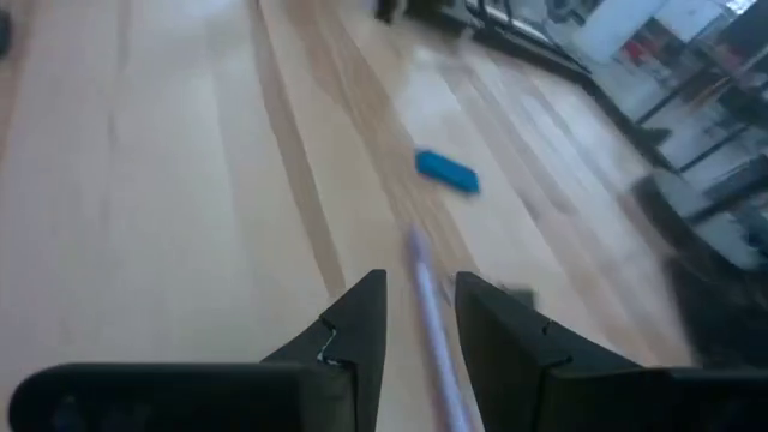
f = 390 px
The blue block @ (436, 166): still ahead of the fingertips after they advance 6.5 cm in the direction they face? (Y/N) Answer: Y
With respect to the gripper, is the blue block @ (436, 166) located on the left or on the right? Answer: right
